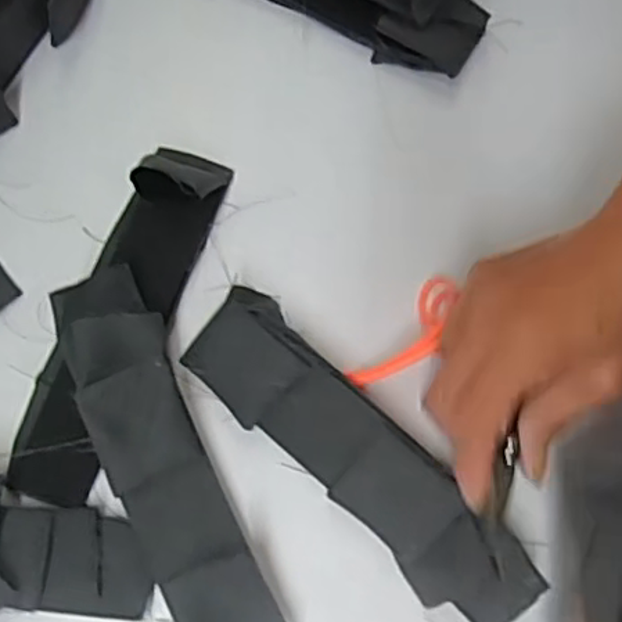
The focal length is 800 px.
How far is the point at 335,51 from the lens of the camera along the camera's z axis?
0.470 metres

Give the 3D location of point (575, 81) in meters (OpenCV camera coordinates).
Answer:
(0.153, -0.134, 0.482)

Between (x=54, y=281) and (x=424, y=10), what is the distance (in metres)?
0.252

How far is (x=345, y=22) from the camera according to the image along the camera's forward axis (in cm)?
46.2

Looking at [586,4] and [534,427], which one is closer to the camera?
[534,427]

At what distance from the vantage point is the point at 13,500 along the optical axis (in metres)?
0.385

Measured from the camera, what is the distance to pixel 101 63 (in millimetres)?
468

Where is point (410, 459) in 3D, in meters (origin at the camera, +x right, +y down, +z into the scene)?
(0.047, 0.070, 0.387)

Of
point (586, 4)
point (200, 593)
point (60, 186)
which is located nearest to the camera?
point (200, 593)

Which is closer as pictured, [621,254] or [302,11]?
[621,254]

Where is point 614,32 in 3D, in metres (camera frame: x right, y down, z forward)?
(0.176, -0.162, 0.484)

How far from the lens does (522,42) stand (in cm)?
47.9

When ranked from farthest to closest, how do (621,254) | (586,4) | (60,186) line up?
(586,4) > (60,186) > (621,254)

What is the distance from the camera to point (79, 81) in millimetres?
464

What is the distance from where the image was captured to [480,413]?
0.317 m

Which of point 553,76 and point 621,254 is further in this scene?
point 553,76

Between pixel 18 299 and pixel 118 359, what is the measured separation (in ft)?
0.265

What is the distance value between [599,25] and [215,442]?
0.327 meters

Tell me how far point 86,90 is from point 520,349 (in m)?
0.298

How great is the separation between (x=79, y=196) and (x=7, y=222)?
42 mm

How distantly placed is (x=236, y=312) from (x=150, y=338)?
4.4 cm

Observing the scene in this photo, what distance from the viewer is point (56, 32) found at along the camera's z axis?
0.455m

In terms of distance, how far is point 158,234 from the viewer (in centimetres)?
40.5
